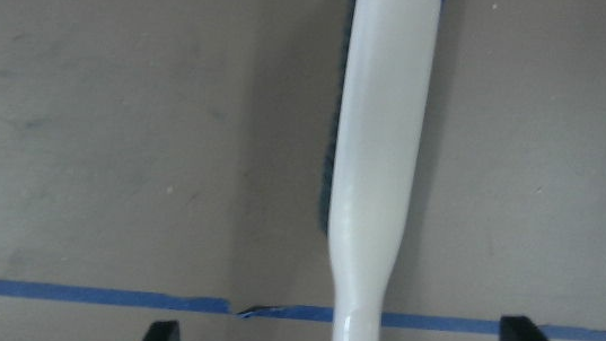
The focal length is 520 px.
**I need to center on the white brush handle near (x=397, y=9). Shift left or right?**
Right.

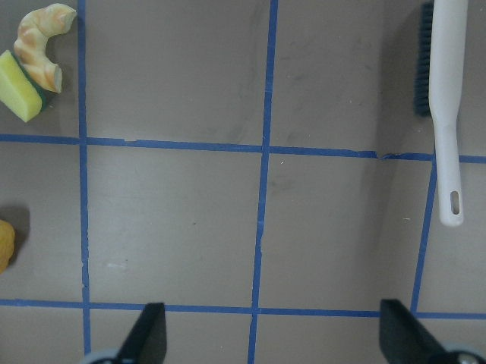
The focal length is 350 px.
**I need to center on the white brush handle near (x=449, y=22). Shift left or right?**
Right.

